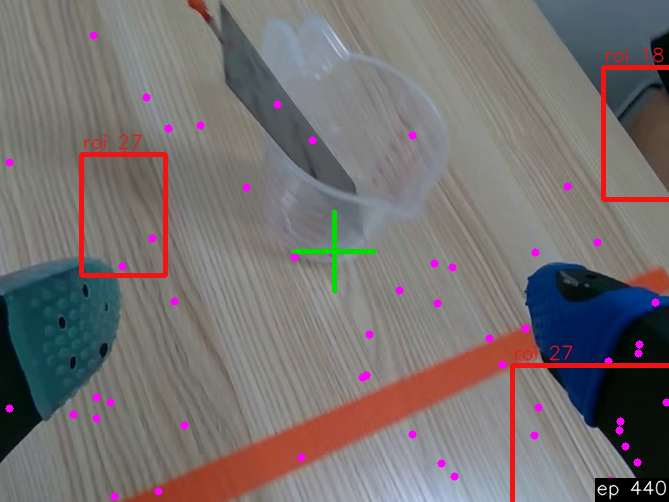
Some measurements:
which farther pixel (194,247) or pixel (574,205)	pixel (574,205)
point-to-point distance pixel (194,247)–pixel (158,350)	6.0cm
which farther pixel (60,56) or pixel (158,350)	pixel (60,56)
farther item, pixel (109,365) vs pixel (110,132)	pixel (110,132)
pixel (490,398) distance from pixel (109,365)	20.7cm
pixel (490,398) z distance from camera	28.8cm
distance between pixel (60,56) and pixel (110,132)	6.3cm
